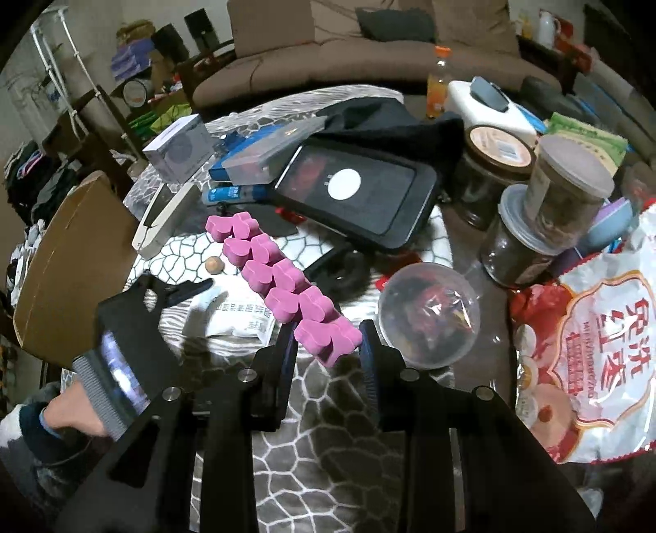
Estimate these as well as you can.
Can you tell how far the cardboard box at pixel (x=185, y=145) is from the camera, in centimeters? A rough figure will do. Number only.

41

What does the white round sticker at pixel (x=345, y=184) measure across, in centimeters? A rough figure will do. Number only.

4

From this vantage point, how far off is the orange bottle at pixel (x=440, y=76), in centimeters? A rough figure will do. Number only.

34

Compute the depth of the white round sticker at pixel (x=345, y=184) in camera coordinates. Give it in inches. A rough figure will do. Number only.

10

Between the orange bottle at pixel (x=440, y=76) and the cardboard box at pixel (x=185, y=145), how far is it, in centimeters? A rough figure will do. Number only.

51

